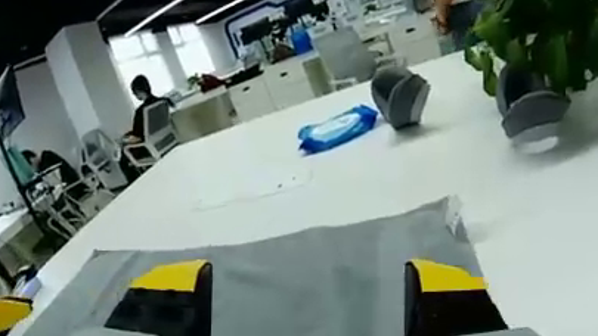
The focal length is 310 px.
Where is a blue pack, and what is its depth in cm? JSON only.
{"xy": [319, 136], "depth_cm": 66.7}
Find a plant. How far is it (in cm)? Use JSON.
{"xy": [558, 24], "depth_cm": 29.5}
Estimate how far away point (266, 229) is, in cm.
45.3
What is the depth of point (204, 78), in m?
3.956
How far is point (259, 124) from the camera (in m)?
1.087
